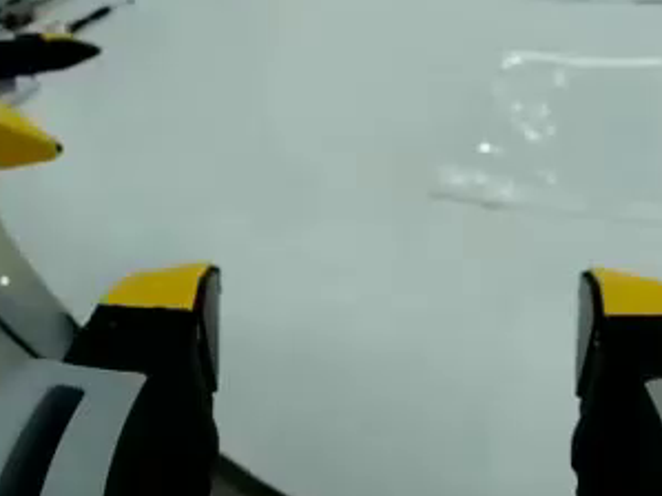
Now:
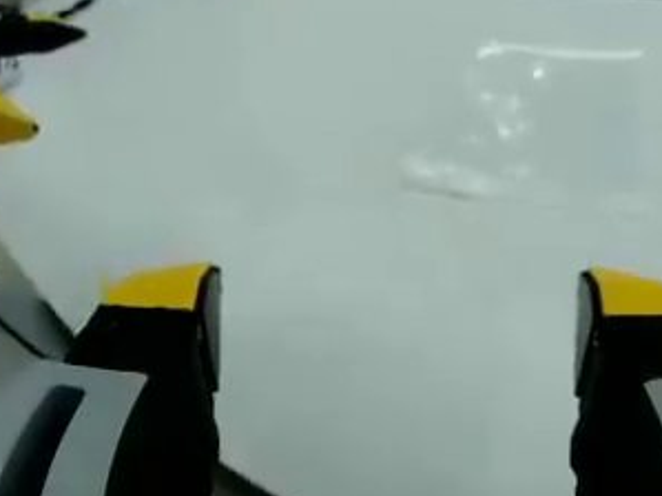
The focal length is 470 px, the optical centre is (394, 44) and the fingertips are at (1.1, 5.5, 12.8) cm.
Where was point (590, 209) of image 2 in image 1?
[610, 216]
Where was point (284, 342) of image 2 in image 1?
[291, 347]
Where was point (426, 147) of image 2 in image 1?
[446, 156]
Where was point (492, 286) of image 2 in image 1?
[510, 294]
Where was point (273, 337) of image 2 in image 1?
[281, 343]
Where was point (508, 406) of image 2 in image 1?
[515, 410]
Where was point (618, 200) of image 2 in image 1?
[637, 206]
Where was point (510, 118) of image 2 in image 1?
[531, 126]
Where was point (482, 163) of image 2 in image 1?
[502, 171]
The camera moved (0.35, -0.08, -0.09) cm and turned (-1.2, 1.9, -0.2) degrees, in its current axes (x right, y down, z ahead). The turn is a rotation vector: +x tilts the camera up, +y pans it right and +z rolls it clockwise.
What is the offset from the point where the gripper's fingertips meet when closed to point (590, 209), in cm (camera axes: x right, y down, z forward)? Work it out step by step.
In image 1: (610, 216)
Lens distortion: too large to triangulate
Estimated depth: about 27.7 cm
Right of the camera: about 12.9 cm
Down from the camera: about 10.9 cm
Offset = (right, down, depth) - fingertips = (12.9, 10.9, 27.7) - (1.1, 5.5, 12.8) = (11.8, 5.4, 14.9) cm
If I closed now, would that point be between the fingertips? no
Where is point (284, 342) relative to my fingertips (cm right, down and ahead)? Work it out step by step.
In image 1: (291, 347)
Lens distortion: too large to triangulate
Estimated depth: about 23.0 cm
Right of the camera: about -6.5 cm
Down from the camera: about 17.5 cm
Offset = (right, down, depth) - fingertips = (-6.5, 17.5, 23.0) - (1.1, 5.5, 12.8) = (-7.6, 12.0, 10.2) cm
If I closed now, would that point be between the fingertips? no
